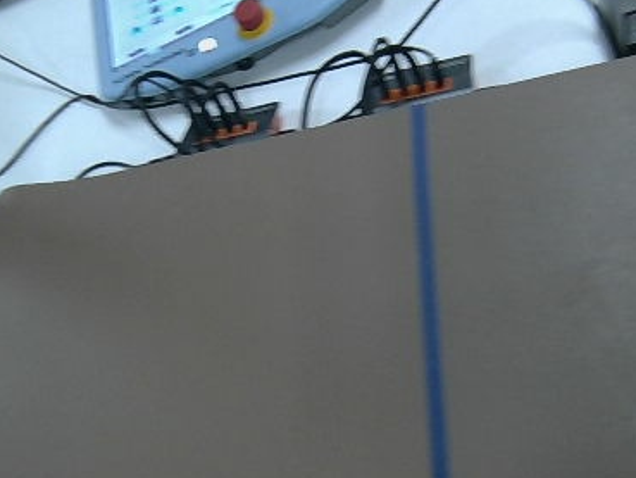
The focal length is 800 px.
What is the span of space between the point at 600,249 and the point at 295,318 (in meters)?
0.189

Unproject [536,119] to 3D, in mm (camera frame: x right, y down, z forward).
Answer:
(138, -74, 509)

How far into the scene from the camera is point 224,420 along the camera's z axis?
495 mm

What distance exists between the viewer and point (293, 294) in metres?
0.519

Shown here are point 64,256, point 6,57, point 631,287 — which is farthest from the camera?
point 6,57

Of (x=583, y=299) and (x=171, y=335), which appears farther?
(x=171, y=335)

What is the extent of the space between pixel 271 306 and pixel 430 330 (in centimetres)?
11.1

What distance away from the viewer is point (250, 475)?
46.9 centimetres

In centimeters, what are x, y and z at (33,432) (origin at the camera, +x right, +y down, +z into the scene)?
(-20.0, 13.6, 54.9)

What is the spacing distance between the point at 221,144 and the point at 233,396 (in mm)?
285

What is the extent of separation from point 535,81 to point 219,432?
0.302 meters

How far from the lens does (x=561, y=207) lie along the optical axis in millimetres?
474

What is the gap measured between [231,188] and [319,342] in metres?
0.148

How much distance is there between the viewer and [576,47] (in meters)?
0.635

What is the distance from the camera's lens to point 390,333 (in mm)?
478

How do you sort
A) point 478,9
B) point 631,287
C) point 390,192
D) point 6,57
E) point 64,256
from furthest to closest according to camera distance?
point 6,57 > point 478,9 > point 64,256 > point 390,192 > point 631,287

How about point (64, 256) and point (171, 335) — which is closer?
point (171, 335)

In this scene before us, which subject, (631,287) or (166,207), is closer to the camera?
(631,287)

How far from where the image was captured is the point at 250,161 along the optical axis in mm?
587

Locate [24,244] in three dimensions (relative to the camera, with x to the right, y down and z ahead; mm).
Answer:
(-236, 4, 641)

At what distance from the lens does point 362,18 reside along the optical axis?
73.9 centimetres

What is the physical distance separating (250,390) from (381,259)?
0.385ft

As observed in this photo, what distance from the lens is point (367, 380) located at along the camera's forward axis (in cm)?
46.9
